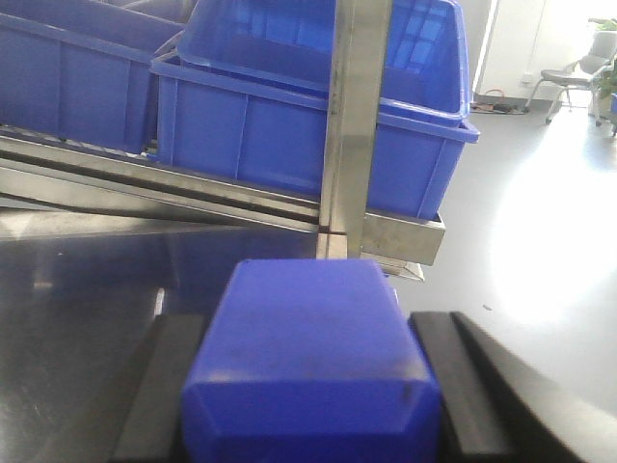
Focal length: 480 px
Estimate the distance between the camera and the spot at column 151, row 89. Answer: 0.742 m
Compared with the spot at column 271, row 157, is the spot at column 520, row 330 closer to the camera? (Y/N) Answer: N
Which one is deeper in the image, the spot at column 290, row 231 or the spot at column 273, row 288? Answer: the spot at column 290, row 231
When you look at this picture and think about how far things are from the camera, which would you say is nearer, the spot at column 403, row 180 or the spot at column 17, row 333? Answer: the spot at column 17, row 333
